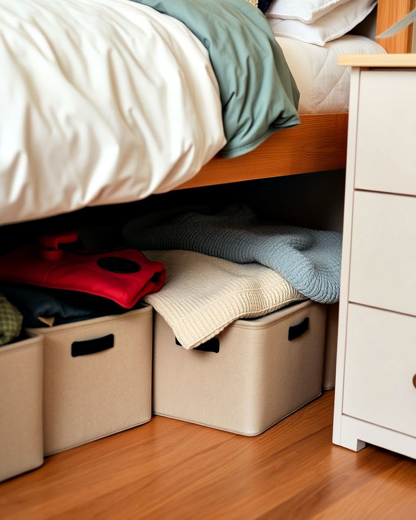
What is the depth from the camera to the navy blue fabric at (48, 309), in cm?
114.9
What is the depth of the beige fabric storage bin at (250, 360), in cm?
126.6
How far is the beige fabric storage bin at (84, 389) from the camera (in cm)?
119.0
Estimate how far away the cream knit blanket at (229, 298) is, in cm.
124.9
